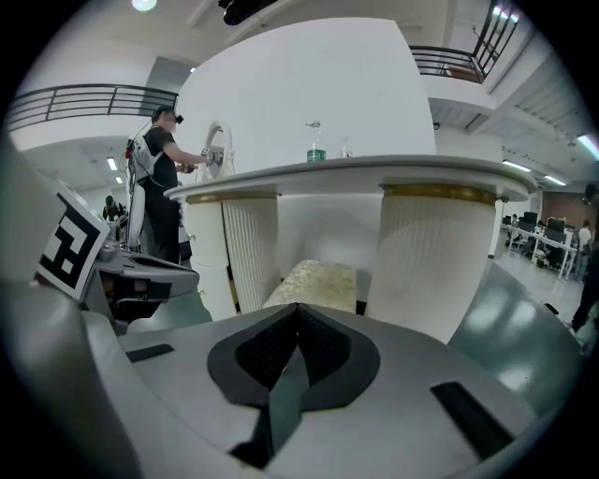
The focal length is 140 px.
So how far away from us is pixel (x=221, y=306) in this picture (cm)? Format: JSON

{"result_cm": 46.3}

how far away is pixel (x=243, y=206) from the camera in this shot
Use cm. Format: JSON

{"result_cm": 42.9}

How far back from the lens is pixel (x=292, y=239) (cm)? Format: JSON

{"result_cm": 90.4}

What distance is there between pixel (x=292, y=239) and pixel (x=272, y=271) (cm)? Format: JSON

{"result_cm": 35.2}

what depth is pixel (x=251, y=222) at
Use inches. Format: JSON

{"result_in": 18.1}

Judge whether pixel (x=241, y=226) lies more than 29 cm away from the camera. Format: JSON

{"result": true}

